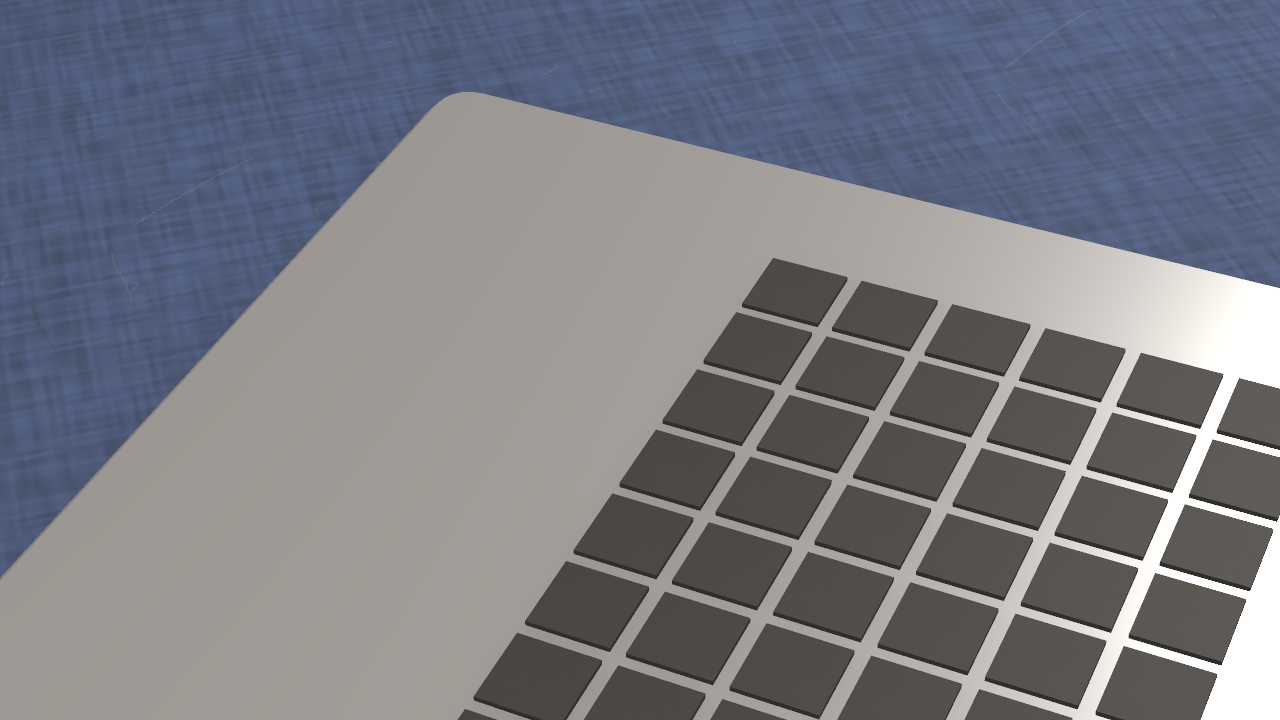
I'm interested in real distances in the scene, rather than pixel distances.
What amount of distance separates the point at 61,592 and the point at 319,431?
0.192 feet

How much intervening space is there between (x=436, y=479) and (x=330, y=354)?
1.69 inches

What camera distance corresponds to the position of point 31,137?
1.876ft

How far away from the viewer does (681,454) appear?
0.465 meters

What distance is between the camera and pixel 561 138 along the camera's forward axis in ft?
1.791

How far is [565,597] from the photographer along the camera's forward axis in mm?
437

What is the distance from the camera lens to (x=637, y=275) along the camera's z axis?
50.8 centimetres

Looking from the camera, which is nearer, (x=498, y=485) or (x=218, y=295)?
(x=498, y=485)

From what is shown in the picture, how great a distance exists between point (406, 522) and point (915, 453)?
0.307 feet

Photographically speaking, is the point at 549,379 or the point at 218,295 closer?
the point at 549,379

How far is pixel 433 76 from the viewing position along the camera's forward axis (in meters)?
0.587

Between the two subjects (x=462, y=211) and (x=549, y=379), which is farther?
(x=462, y=211)

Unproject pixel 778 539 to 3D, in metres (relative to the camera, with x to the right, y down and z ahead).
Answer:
(0.025, 0.032, 0.449)

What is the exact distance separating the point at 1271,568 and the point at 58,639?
0.688 feet

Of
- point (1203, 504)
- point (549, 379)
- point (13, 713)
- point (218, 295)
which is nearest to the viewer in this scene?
point (13, 713)

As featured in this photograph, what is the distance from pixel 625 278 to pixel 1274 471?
0.133m

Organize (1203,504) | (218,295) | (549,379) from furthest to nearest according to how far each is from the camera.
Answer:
(218,295), (549,379), (1203,504)

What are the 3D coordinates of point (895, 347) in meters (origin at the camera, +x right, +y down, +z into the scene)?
(0.049, -0.002, 0.489)

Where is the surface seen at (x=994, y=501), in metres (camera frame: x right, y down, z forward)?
(0.063, 0.025, 0.454)

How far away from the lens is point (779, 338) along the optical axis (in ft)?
1.609

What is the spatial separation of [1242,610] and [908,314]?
96 millimetres

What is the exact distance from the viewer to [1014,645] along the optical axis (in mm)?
426

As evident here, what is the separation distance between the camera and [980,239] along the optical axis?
20.27 inches
